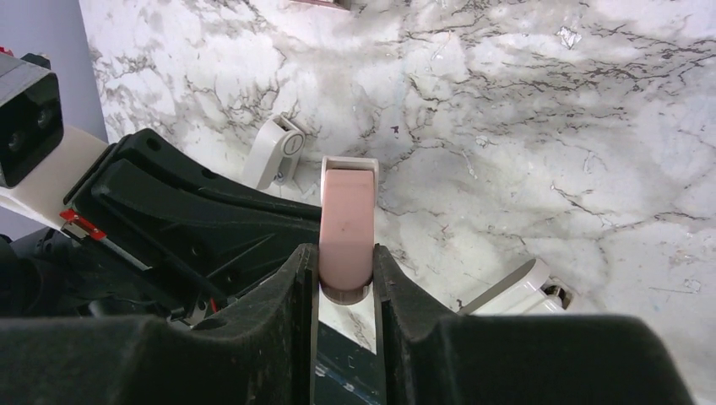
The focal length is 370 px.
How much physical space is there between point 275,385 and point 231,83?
1.126 ft

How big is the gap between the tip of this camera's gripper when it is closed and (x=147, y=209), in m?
0.102

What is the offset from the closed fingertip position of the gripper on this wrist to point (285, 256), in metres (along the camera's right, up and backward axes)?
(-0.039, -0.012, -0.069)

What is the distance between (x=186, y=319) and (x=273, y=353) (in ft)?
0.587

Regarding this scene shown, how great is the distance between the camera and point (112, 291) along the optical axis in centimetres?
21.5

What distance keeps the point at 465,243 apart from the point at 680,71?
14.4 centimetres

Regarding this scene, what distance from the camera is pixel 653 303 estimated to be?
0.196m

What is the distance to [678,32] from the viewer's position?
0.161 m

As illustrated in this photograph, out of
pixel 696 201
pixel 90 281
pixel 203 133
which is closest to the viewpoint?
pixel 696 201

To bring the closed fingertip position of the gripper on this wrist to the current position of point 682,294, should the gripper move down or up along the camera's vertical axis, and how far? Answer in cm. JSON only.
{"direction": "down", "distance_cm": 2.7}

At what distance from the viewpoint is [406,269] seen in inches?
11.43

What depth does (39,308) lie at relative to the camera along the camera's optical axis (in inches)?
8.29

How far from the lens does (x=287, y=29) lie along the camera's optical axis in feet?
0.957

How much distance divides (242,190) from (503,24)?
0.174m

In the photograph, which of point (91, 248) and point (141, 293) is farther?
point (141, 293)

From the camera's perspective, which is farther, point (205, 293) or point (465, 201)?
point (465, 201)

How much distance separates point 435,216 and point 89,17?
0.542 metres

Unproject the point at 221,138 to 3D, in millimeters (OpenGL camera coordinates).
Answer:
(-147, 70, -387)

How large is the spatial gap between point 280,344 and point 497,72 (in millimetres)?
199

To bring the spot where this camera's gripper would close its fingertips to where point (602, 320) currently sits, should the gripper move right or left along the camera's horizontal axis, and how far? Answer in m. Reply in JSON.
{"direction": "right", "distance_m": 0.028}

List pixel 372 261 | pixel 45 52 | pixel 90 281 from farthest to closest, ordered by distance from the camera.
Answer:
pixel 45 52 → pixel 90 281 → pixel 372 261

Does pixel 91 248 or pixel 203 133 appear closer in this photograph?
pixel 91 248

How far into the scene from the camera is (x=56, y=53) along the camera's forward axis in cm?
52.7

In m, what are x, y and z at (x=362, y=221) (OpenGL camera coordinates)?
(0.001, -0.007, -0.150)

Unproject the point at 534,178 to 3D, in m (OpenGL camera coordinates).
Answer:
(0.102, 0.015, -0.214)

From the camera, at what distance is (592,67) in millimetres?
182

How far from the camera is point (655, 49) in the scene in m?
0.167
